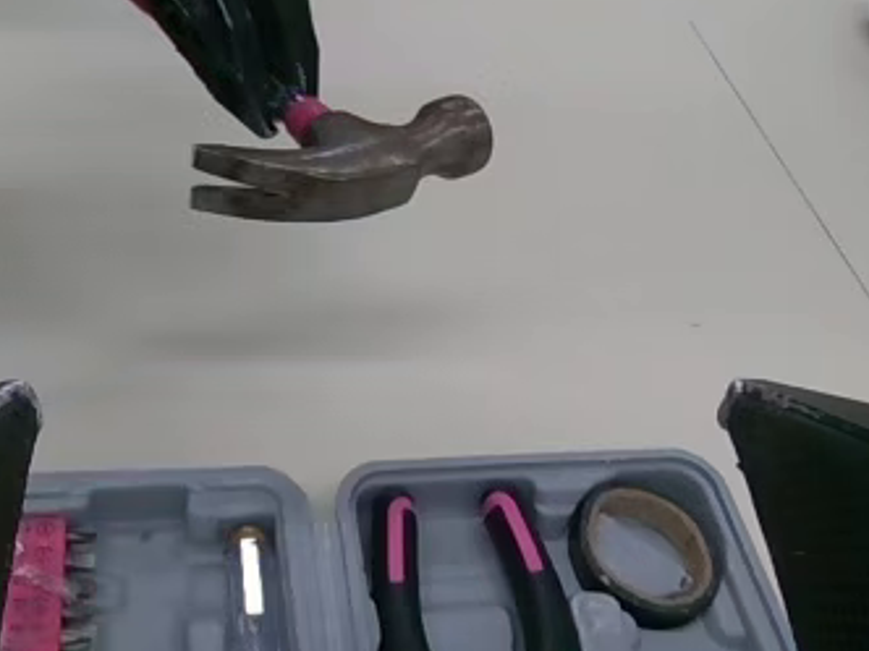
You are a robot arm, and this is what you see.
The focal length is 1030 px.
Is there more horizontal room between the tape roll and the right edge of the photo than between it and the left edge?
no

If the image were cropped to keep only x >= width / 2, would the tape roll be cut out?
no

